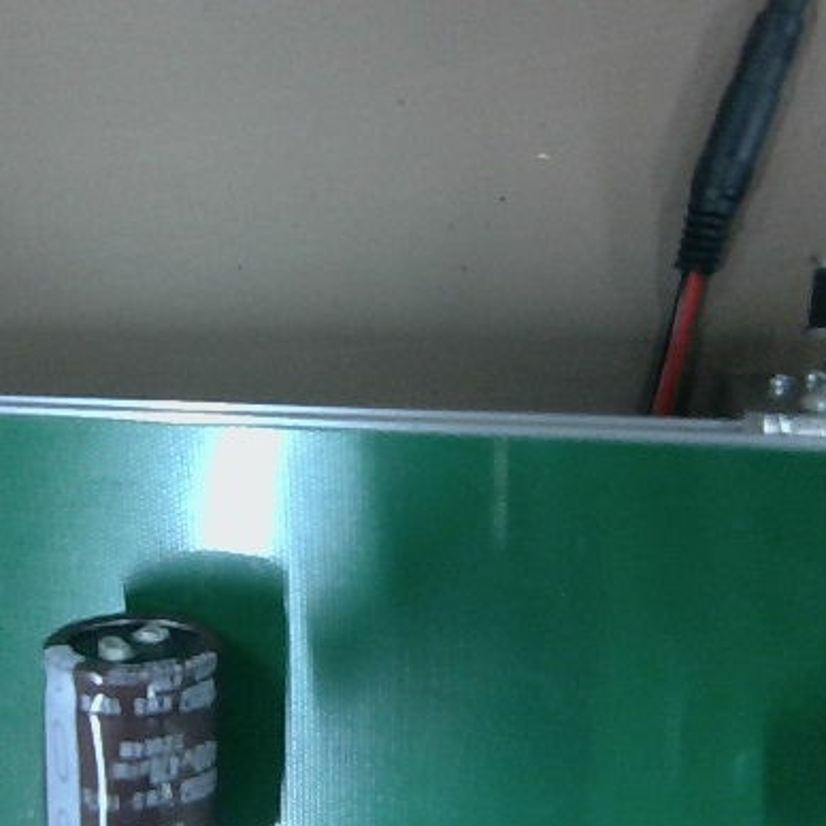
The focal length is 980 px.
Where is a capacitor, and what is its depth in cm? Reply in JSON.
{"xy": [128, 680], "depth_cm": 16.0}
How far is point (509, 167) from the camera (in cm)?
21.2
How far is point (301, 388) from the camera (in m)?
0.24
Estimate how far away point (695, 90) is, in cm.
19.9
